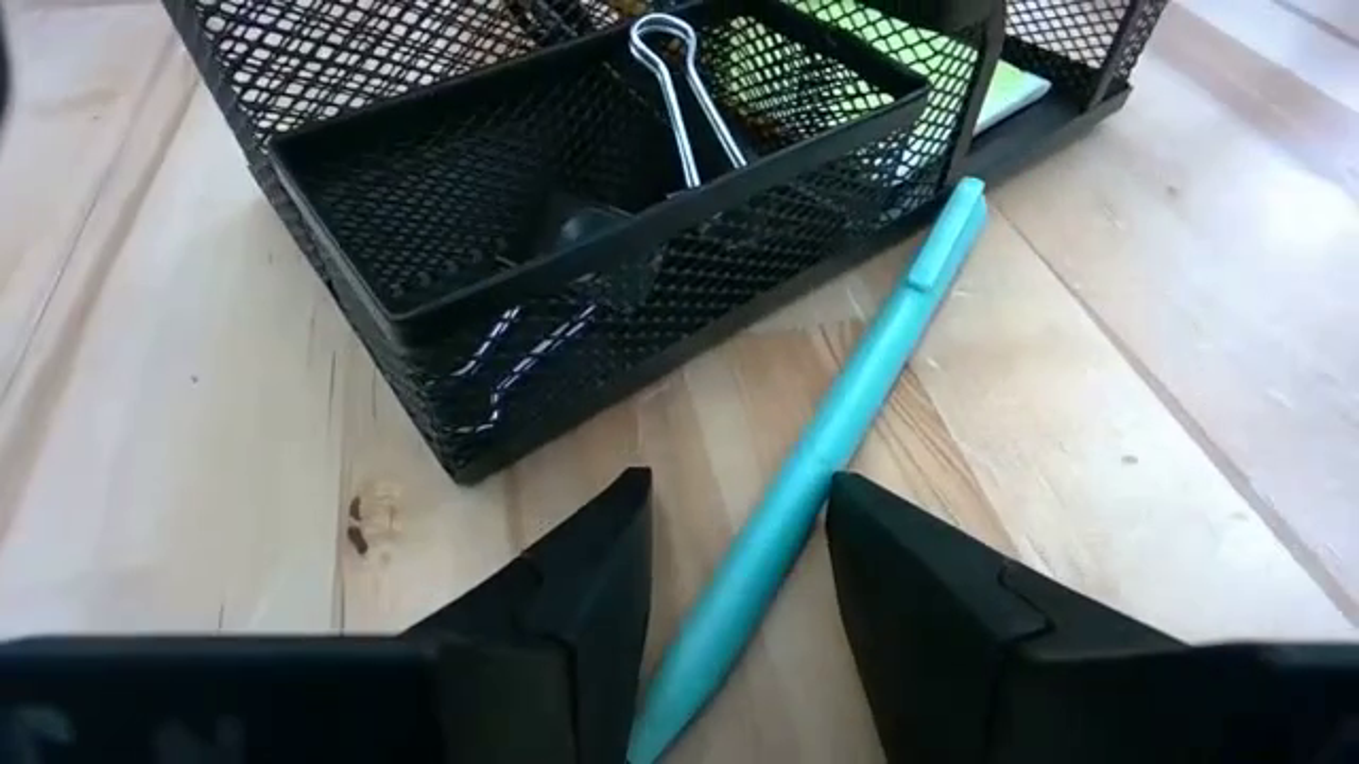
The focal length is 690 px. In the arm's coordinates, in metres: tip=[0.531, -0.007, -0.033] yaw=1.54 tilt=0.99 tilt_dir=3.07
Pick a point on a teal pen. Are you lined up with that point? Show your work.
Teal pen: pixel (818, 478)
Spot straight below the gripper: (747, 508)
Error right in the image ≈ 0.012 m
Error up in the image ≈ 0.003 m
Image right, in the arm's axes = (cos(yaw), sin(yaw)) = (cos(1.54), sin(1.54)) = (0.031, 1.000)
Image up, in the arm's axes = (-sin(yaw), cos(yaw)) = (-1.000, 0.031)
Move = error right × image right + error up × image up = 0.012 × (0.031, 1.000) + 0.003 × (-1.000, 0.031) = (-0.003, 0.012) m
Goal = tip + move = (0.531, -0.007) + (-0.003, 0.012) = (0.528, 0.005) m
Length of the move = √((-0.003)² + 0.012²) = 0.012 m
Lined up (within 0.02 m)? 0.012 < 0.02, so yes
